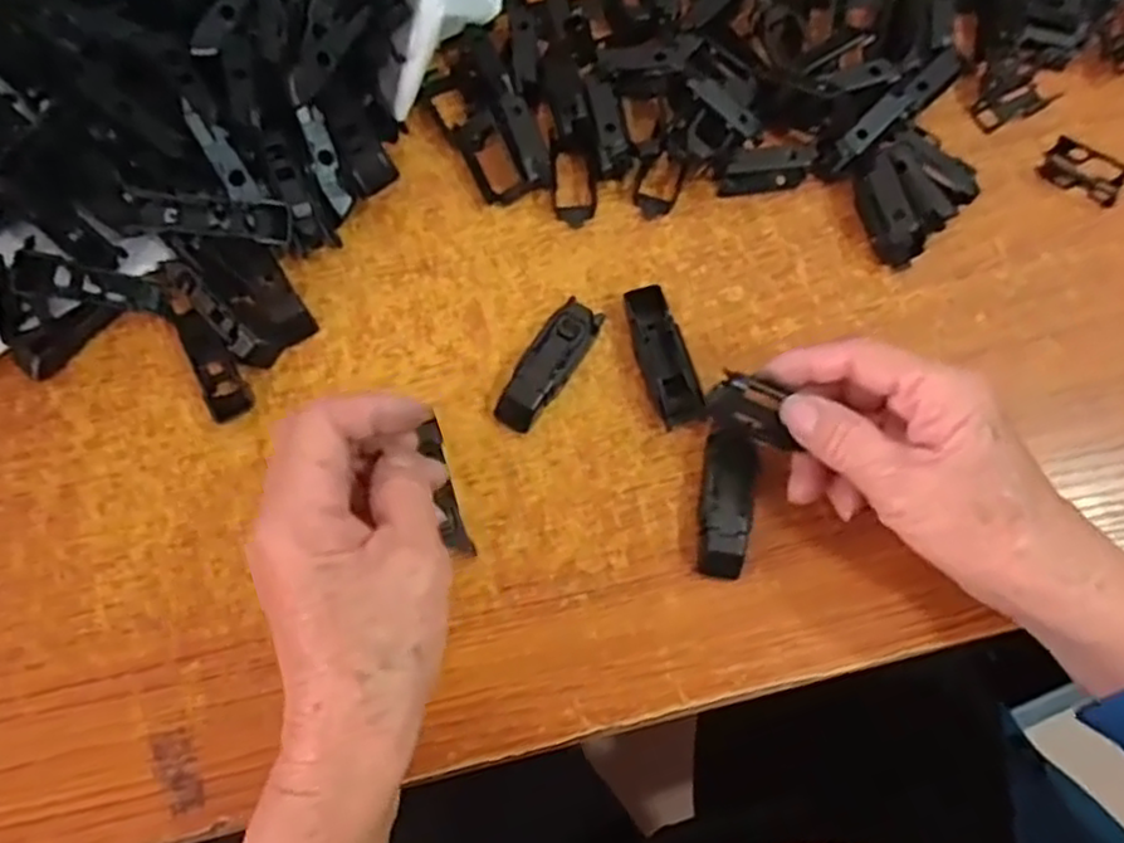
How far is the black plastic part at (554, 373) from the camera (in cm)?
37.4
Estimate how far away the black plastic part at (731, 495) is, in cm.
35.6
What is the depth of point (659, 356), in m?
0.369
